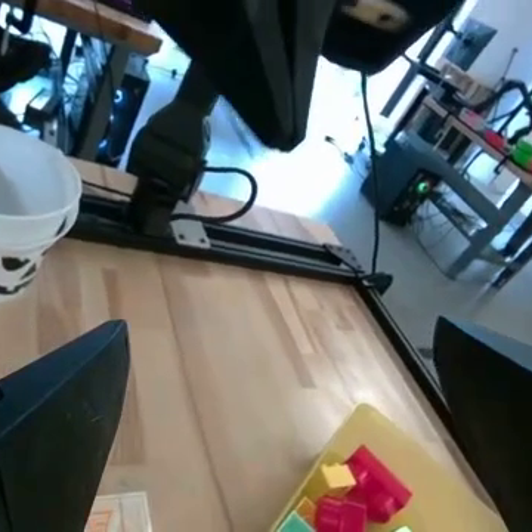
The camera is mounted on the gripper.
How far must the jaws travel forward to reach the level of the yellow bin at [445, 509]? Close to 25.1cm.
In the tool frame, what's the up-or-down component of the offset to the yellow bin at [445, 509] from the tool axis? Just 32.6cm down.
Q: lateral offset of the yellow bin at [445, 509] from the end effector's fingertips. Just about 17.9cm right.
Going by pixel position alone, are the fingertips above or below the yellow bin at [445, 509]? The fingertips appear above the yellow bin at [445, 509] in the 2D image.
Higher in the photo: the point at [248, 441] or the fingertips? In the photo, the fingertips appear higher than the point at [248, 441].
